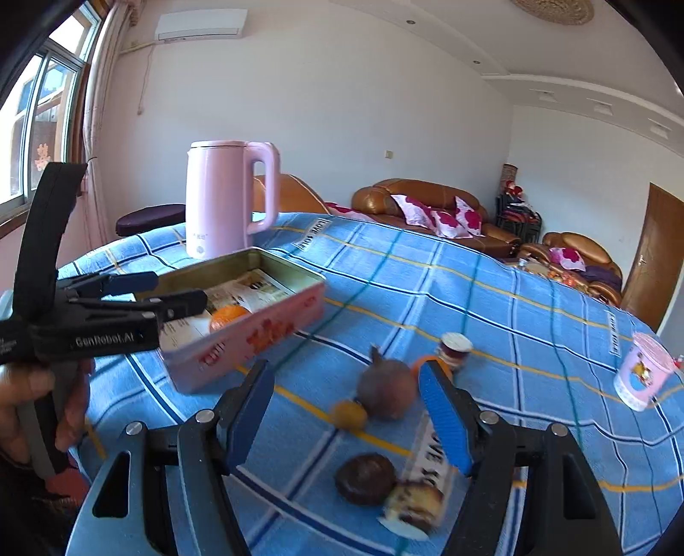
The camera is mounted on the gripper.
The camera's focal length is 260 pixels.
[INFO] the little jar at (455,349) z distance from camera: 24 centimeters
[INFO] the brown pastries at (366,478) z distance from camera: 13 centimeters
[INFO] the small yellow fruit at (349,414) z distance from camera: 18 centimeters
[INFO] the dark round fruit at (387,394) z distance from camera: 18 centimeters
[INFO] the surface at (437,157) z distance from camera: 285 centimeters
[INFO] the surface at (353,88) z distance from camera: 203 centimeters
